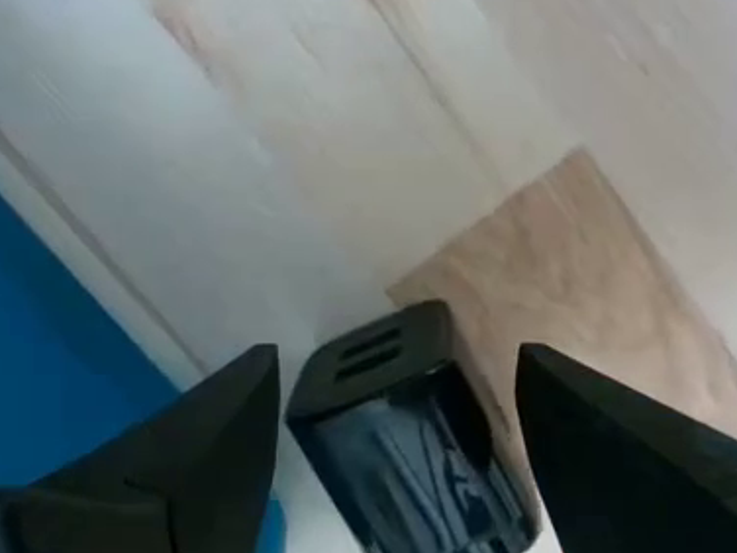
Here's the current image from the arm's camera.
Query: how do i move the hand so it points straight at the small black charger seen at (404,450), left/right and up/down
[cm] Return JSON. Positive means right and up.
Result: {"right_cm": -0.1, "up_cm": -0.7}
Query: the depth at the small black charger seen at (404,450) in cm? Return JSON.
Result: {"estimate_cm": 10.0}
